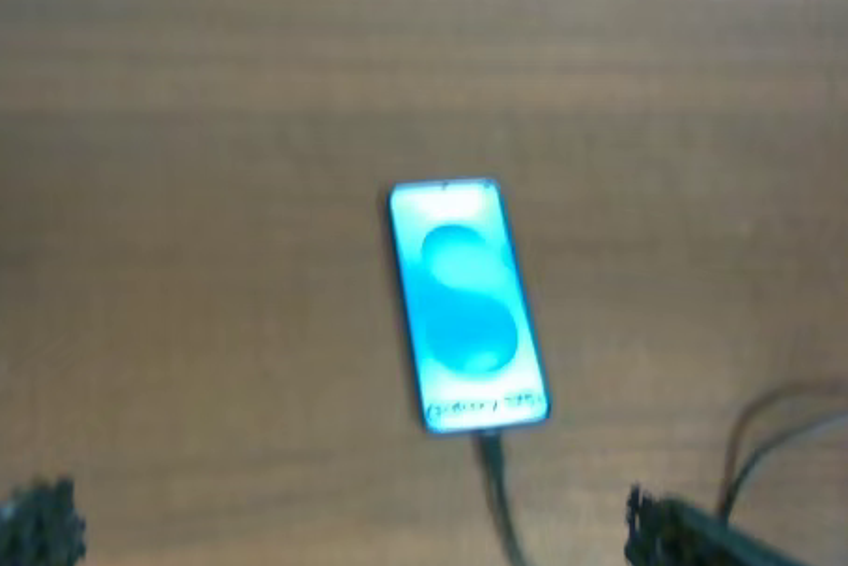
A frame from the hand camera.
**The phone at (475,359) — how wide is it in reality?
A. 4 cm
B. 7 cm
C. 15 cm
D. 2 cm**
B

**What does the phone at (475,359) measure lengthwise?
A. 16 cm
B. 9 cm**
A

